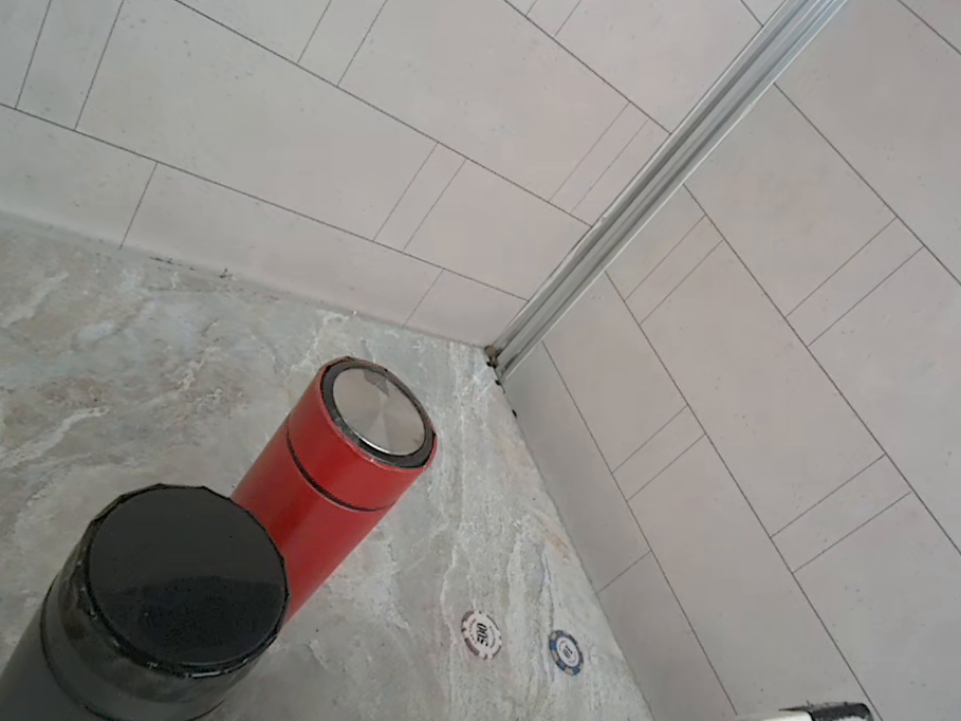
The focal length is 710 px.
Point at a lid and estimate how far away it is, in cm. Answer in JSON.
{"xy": [185, 574], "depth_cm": 21.4}
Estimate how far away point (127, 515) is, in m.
0.214
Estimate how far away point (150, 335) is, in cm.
55.3
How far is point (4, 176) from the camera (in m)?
0.534
